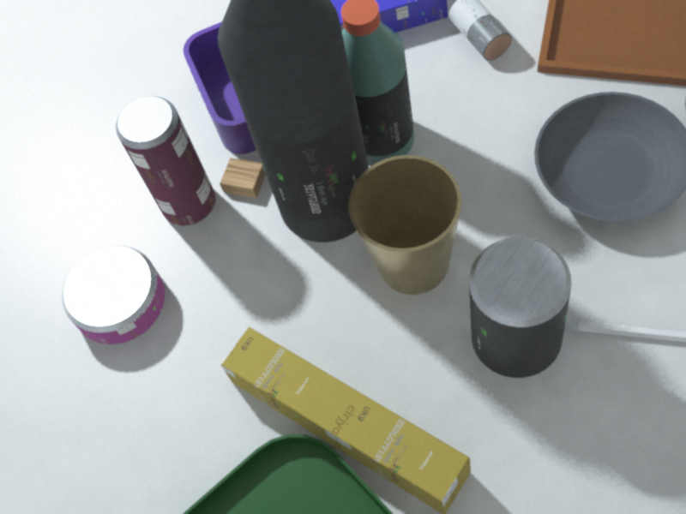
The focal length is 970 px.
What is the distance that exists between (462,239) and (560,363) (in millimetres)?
141

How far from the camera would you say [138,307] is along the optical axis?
0.82 m

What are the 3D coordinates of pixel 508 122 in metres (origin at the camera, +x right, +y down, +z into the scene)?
(0.154, -0.126, 0.907)

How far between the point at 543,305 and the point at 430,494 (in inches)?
6.36

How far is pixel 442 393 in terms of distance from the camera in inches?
31.11

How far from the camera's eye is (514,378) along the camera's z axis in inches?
30.86

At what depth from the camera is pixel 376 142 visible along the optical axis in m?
0.87

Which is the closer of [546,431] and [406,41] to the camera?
[546,431]

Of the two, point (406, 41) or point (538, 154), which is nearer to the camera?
point (538, 154)

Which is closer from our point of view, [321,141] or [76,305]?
[321,141]

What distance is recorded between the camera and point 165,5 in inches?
40.77

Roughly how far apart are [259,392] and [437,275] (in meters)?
0.18

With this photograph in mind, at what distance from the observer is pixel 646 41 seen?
0.93 meters

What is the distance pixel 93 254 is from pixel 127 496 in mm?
213

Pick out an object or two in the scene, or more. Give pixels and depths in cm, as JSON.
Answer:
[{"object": "battery", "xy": [480, 28], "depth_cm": 92.4}, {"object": "bowl", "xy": [612, 156], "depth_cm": 87.0}]

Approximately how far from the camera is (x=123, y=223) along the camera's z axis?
91.1 cm

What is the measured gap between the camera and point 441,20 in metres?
0.97

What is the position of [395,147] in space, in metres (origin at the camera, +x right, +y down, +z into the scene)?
(0.048, -0.100, 0.884)
